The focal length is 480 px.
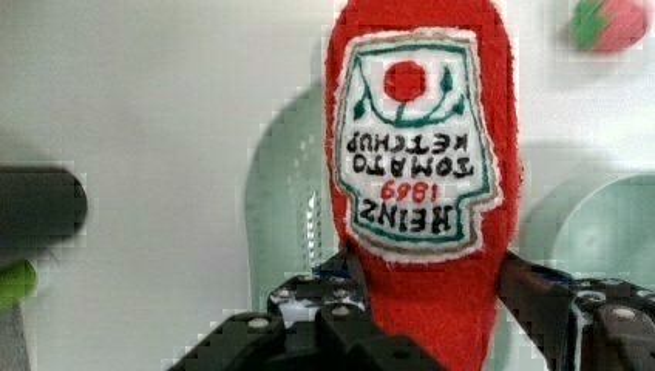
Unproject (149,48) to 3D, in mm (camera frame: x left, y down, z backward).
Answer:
(134, -95, -346)

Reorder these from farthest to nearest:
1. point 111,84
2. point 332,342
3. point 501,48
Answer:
point 111,84 > point 501,48 > point 332,342

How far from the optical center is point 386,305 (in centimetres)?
14.6

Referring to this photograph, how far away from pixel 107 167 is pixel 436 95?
287 millimetres

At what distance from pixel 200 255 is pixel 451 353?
247 millimetres

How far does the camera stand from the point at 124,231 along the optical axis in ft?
1.147

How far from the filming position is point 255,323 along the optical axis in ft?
0.339

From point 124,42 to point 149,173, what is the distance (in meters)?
0.096

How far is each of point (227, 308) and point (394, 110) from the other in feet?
0.865

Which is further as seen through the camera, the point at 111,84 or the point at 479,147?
the point at 111,84

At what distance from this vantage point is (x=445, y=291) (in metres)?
0.145

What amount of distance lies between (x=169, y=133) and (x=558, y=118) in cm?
29.4

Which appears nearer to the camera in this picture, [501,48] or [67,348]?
[501,48]

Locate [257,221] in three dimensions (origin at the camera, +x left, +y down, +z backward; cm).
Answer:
(5.7, 3.1, -35.5)

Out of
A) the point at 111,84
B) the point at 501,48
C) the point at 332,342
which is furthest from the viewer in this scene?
the point at 111,84

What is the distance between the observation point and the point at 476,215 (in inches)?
5.55

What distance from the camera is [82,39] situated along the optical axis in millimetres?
345

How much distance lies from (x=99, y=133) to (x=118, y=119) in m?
0.017

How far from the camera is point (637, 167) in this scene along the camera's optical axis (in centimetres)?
36.8

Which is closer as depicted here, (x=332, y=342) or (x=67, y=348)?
(x=332, y=342)

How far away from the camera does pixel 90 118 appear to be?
1.136 ft

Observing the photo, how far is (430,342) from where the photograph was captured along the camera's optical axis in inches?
5.75

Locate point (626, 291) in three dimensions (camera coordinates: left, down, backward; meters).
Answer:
(-0.075, 0.028, -0.122)
